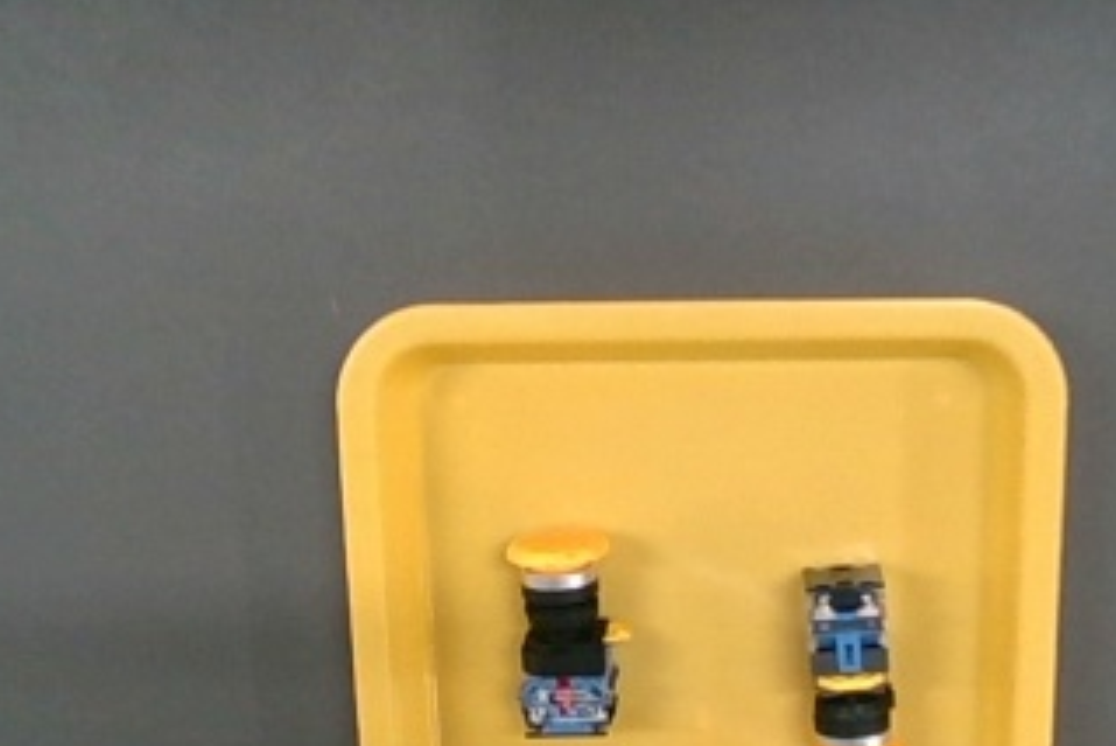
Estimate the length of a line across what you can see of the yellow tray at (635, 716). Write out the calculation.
Real size ≈ 26.4 cm
Opposite edges: (362, 716), (1051, 716)
Size in the image = 1051 − 362 = 689 px
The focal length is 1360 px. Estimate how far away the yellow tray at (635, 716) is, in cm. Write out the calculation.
Depth = focal length × real size / size in the image = 1360 × 26.4 / 689 = 52.1 cm
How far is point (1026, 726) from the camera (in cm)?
51.2
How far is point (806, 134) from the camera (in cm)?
49.9
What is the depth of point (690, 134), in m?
0.50
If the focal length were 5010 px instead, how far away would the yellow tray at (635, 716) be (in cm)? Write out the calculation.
Depth = focal length × real size / size in the image = 5010 × 26.4 / 689 = 192.0 cm
